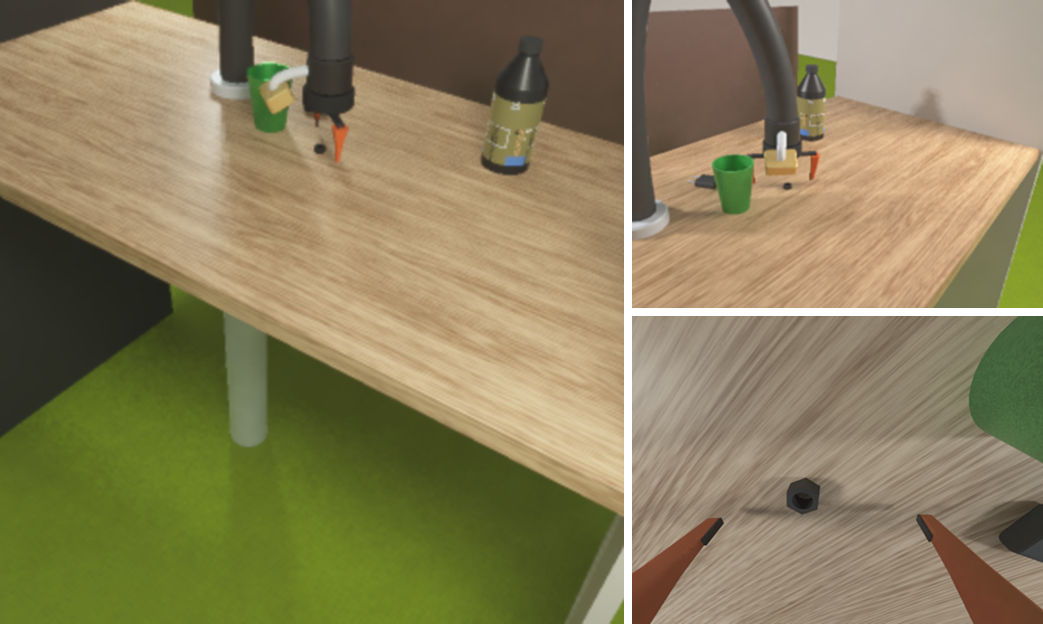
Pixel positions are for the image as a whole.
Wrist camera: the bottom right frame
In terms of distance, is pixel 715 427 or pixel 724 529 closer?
pixel 715 427

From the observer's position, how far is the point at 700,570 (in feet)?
0.408

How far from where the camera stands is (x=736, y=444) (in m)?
0.076

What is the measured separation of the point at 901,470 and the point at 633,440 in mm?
128

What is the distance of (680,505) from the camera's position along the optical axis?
93 mm

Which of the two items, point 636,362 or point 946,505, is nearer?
point 636,362

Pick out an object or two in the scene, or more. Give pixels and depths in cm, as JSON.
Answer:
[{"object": "nut", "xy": [799, 501], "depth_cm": 8.8}]

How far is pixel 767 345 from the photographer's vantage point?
58 mm

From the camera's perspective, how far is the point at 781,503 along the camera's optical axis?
0.093m

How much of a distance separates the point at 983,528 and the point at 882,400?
0.108 m

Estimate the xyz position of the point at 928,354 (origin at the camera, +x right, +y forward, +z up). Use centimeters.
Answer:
(3.4, 6.0, 4.3)

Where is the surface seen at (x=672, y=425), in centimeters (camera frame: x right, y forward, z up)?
(-7.3, 7.1, 2.0)

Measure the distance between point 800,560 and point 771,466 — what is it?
7.9 cm

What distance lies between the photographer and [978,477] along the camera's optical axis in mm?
86

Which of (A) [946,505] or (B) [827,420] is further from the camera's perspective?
(A) [946,505]

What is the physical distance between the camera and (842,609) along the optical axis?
158mm

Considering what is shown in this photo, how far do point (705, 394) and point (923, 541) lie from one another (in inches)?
5.68

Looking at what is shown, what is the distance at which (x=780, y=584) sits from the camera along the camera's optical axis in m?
0.135
